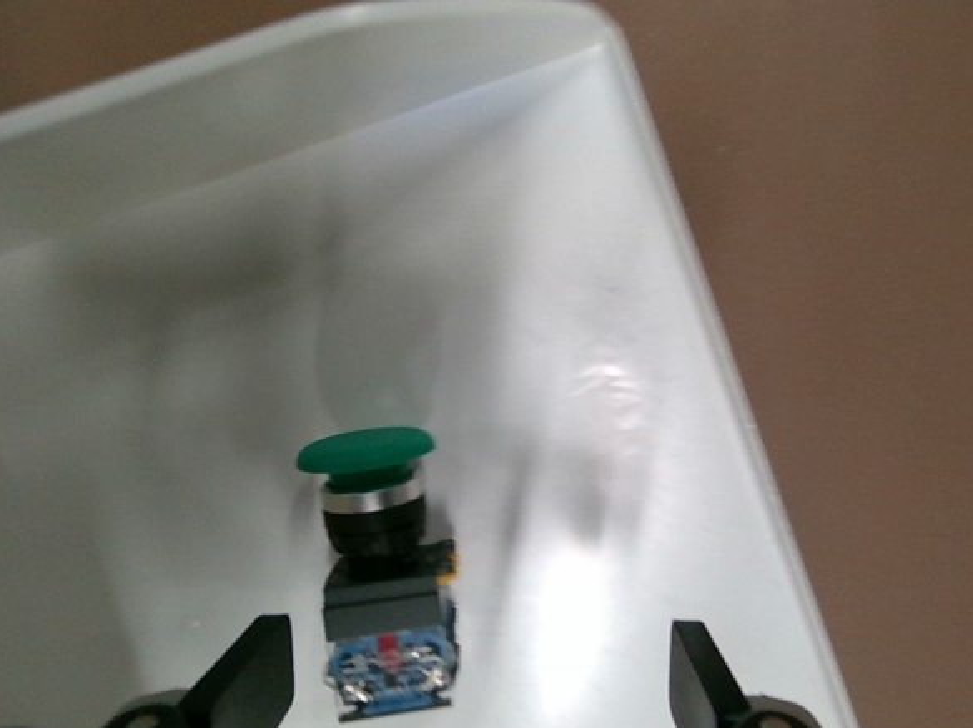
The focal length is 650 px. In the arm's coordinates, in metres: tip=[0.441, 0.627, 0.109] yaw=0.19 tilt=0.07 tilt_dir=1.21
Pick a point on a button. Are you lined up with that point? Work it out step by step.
Button: pixel (376, 557)
Where the gripper would land: (490, 572)
Error right in the picture ≈ -0.032 m
Error up in the picture ≈ 0.014 m
Picture right, in the arm's axes = (cos(yaw), sin(yaw)) = (cos(0.19), sin(0.19)) = (0.982, 0.189)
Picture up, in the arm's axes = (-sin(yaw), cos(yaw)) = (-0.189, 0.982)
Move = error right · picture right + error up · picture up = -0.032 · (0.982, 0.189) + 0.014 · (-0.189, 0.982) = (-0.034, 0.008) m
Goal = tip + move = (0.441, 0.627) + (-0.034, 0.008) = (0.407, 0.635) m
Length of the move = √((-0.034)² + 0.008²) = 0.035 m
Lined up (within 0.02 m)? 0.035 ≥ 0.02, so no
